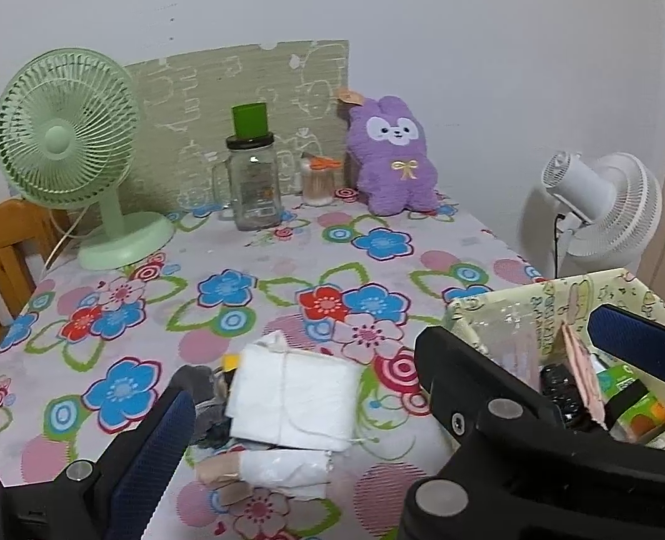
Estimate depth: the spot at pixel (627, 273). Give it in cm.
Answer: Close to 26.9 cm.
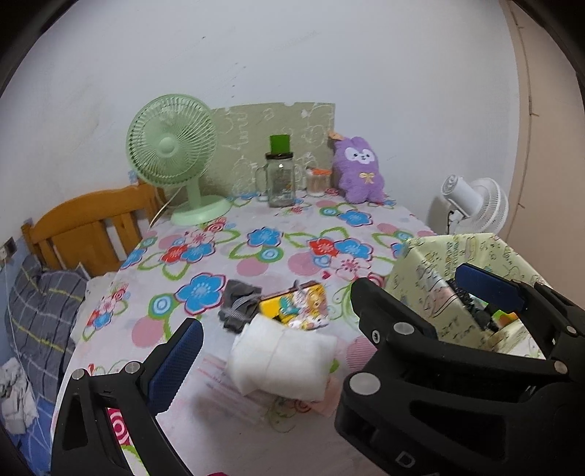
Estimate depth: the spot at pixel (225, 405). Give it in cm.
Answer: Close to 18.0 cm.
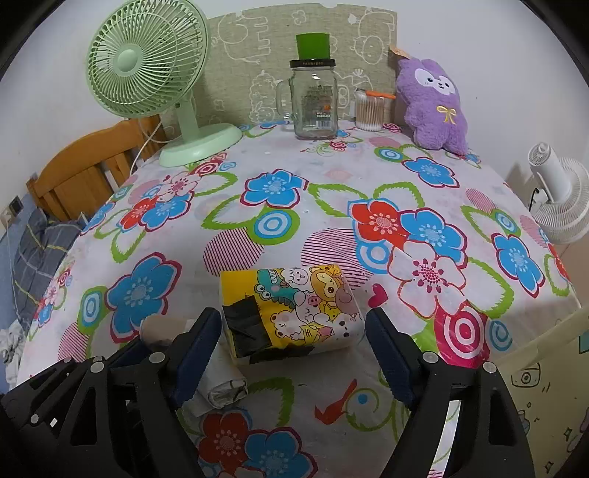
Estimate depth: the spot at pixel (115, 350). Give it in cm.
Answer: Close to 12.6 cm.
